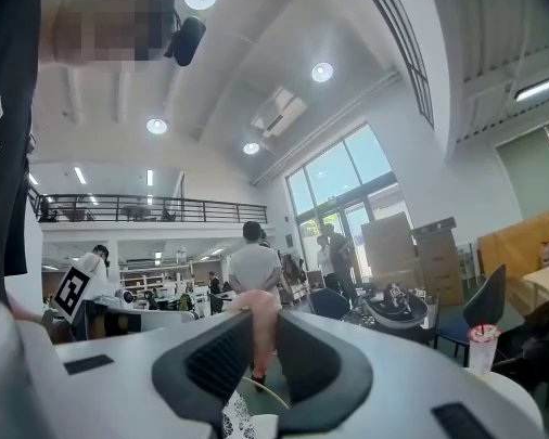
| farther-by pixel (362, 209) vs the shrimp at (255, 328) | 4.08 meters |
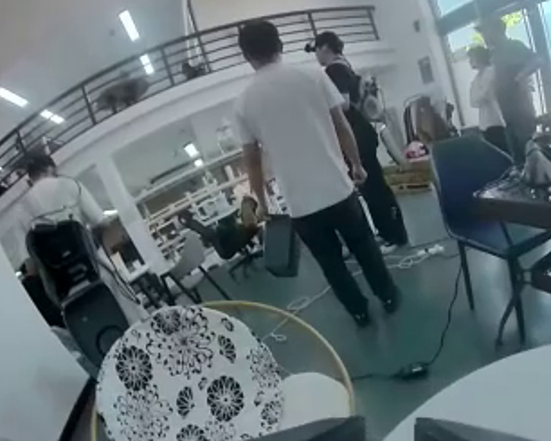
| farther-by pixel (389, 38) vs pixel (476, 139) | 3.69 meters |
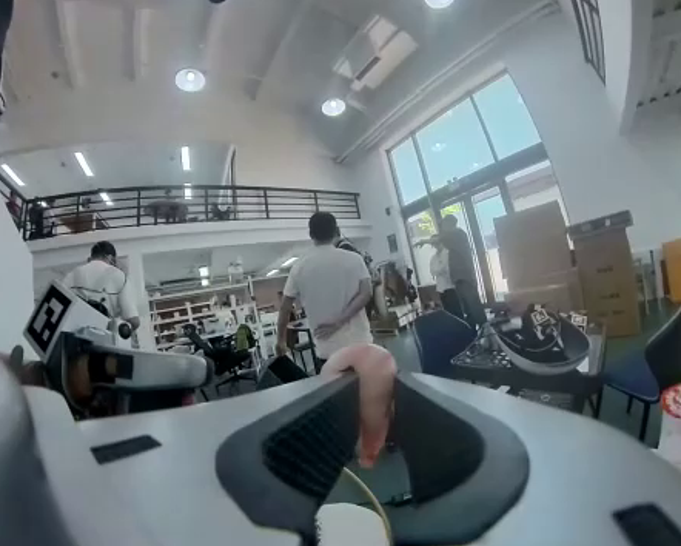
| farther-by pixel (455, 127) vs pixel (501, 124) | 0.82 meters |
